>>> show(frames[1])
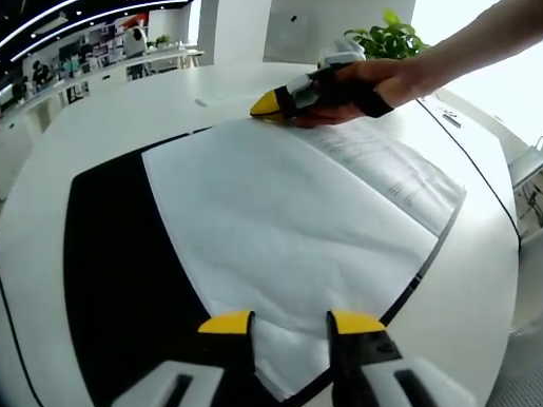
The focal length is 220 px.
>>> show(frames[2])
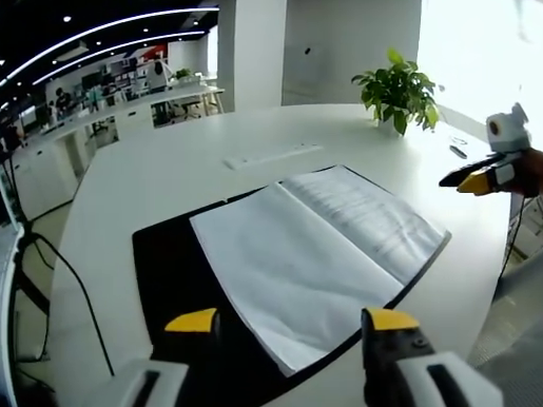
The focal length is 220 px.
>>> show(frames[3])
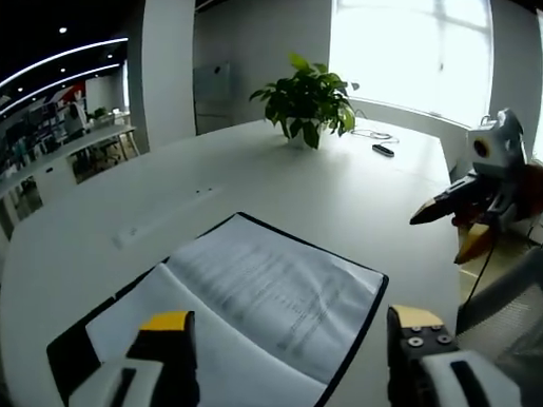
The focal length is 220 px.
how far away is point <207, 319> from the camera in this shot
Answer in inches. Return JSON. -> {"answer_in": 9.7}
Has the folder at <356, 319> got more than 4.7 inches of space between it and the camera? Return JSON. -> {"answer": true}
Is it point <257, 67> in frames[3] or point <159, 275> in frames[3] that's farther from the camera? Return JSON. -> {"answer": "point <257, 67> in frames[3]"}
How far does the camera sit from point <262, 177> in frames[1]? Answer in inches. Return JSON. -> {"answer_in": 8.6}
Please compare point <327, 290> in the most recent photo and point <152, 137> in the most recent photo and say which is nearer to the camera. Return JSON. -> {"answer": "point <327, 290> in the most recent photo"}
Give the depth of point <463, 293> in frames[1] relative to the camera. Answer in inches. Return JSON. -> {"answer_in": 5.2}
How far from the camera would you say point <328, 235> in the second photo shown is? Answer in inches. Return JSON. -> {"answer_in": 12.5}
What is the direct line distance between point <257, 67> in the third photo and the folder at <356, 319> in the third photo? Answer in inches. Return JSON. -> {"answer_in": 121.9}
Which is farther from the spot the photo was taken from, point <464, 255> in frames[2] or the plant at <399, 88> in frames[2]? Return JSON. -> {"answer": "plant at <399, 88> in frames[2]"}
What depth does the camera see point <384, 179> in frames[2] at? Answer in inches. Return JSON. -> {"answer_in": 19.1}
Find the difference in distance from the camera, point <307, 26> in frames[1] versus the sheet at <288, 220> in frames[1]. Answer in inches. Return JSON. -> {"answer_in": 86.3}
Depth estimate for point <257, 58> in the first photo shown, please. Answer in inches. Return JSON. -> {"answer_in": 101.8}
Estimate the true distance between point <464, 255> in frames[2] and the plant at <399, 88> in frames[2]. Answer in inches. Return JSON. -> {"answer_in": 27.8}
